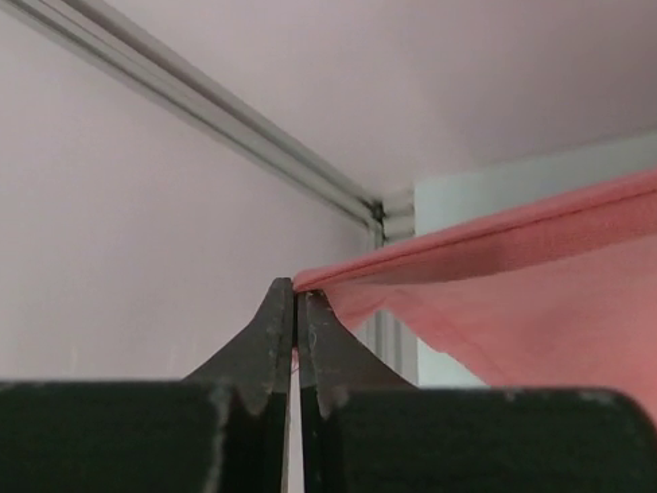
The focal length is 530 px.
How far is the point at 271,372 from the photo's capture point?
0.271 feet

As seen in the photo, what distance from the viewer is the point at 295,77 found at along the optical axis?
0.422m

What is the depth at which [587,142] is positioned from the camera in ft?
1.677

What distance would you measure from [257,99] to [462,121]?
187 mm

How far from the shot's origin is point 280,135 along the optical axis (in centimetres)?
50.4

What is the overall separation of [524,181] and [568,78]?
145 mm

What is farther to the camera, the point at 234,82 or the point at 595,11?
the point at 234,82

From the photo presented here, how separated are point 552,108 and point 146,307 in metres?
0.373

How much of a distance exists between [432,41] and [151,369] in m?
0.309

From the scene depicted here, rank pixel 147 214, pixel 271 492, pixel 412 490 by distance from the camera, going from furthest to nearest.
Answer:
pixel 147 214 → pixel 271 492 → pixel 412 490

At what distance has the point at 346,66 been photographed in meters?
0.406

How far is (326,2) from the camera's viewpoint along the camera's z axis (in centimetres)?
33.8

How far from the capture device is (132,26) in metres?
0.362

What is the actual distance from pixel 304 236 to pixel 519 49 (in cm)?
27.5

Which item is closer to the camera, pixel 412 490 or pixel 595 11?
pixel 412 490

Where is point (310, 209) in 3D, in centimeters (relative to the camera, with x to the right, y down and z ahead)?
(-1.9, -4.1, 57.5)

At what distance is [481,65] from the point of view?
0.401 m

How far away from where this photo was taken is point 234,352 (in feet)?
0.301

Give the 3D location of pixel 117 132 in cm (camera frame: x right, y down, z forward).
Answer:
(-15.5, -8.4, 37.9)

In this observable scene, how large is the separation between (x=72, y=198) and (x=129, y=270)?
64 millimetres

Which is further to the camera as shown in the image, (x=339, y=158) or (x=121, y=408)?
(x=339, y=158)

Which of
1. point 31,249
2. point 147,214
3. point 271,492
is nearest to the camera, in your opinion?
point 271,492

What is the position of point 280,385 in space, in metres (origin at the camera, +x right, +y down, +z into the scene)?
(-0.007, 0.020, 0.077)
